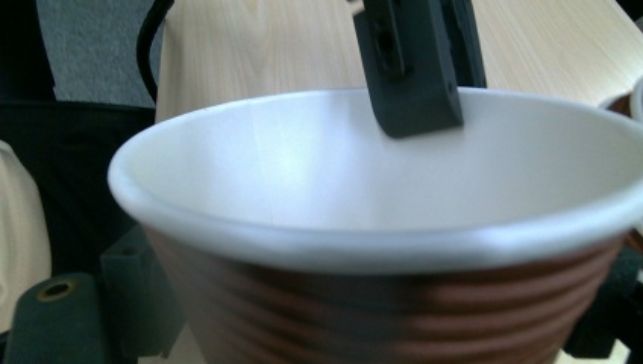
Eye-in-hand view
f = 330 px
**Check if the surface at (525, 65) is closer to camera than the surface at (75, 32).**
Yes.

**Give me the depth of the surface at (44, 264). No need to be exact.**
20 cm.

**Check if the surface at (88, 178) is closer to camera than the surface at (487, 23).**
Yes.

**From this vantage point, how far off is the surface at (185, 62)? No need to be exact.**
24 cm.

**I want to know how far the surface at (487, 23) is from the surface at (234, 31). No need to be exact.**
28 cm.

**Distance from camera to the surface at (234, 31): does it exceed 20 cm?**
Yes.

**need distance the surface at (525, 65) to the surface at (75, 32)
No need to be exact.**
112 cm.

